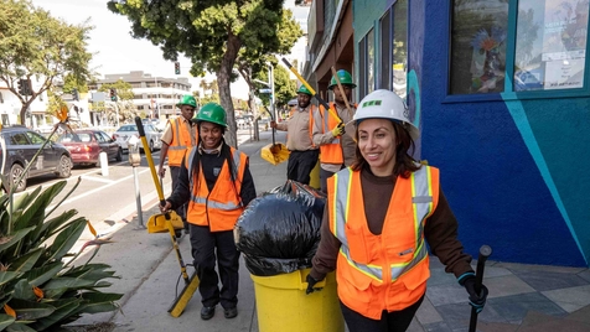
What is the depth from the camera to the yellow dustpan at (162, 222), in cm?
433.2
